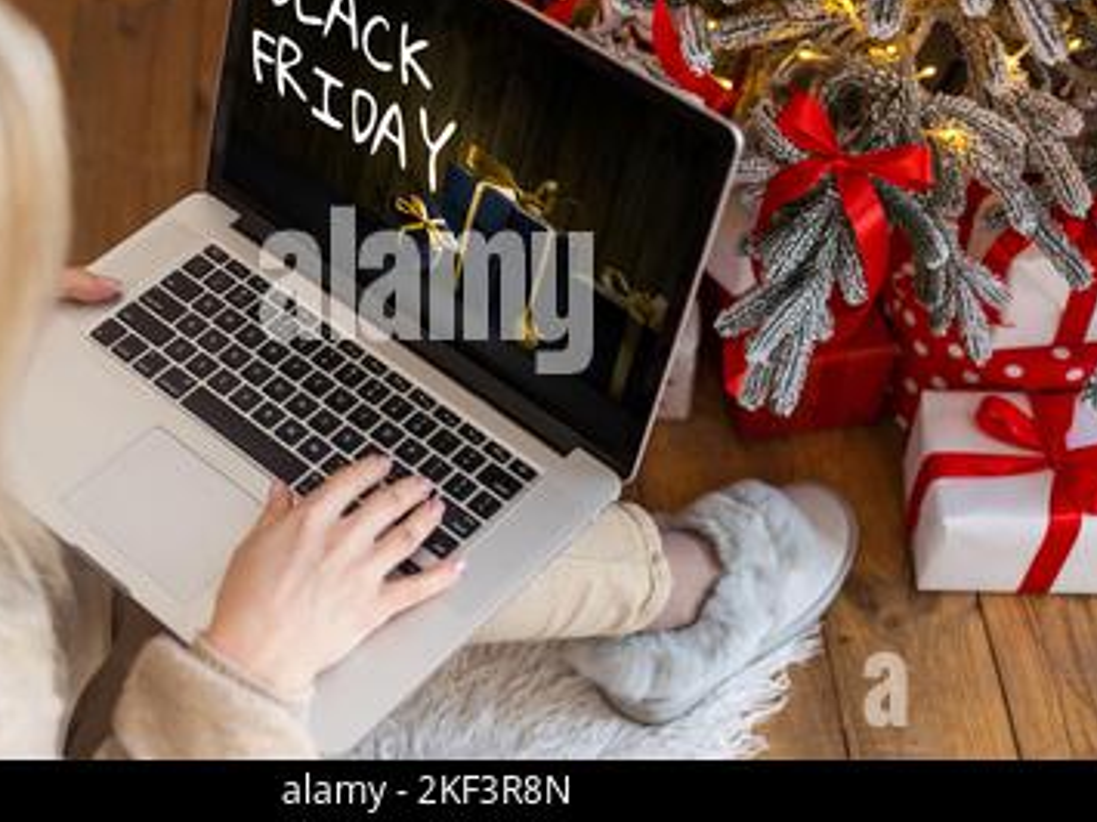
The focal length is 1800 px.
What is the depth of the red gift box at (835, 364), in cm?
145.3
